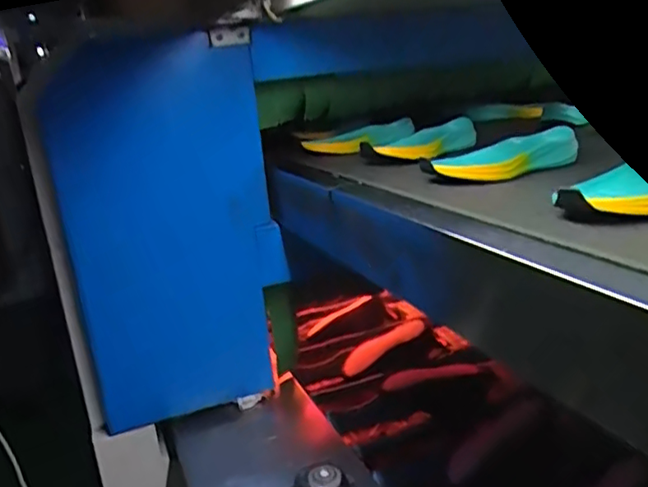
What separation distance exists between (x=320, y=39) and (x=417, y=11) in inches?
9.97

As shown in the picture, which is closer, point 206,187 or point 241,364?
point 206,187

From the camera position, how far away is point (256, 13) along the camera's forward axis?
858 mm

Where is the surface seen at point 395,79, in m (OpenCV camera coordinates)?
(0.134, -0.308, 1.145)

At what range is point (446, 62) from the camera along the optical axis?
122.4cm

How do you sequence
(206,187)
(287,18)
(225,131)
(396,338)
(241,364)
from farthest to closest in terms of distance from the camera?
1. (241,364)
2. (396,338)
3. (206,187)
4. (225,131)
5. (287,18)

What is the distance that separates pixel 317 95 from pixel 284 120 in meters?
0.073

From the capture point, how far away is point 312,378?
1.288 meters

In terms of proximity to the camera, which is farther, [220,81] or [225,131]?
[225,131]

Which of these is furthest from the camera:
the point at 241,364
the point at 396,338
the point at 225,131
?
the point at 241,364

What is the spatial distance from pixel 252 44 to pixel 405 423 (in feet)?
2.448

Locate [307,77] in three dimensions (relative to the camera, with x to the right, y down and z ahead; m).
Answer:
(-0.028, -0.273, 1.003)

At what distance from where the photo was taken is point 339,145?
1126mm

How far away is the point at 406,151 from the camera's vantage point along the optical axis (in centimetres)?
88.9

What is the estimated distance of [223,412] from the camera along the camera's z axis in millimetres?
1086

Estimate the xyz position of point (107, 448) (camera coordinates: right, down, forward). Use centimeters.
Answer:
(-36.6, 34.7, 102.9)

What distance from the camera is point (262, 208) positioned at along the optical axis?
1.254 metres

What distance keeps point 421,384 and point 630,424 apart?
1.626 ft

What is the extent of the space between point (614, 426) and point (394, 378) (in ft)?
1.597

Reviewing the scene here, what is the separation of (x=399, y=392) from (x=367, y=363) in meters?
0.150

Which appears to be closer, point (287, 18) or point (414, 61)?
point (287, 18)

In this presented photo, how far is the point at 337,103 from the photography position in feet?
3.594

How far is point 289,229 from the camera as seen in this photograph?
0.985m
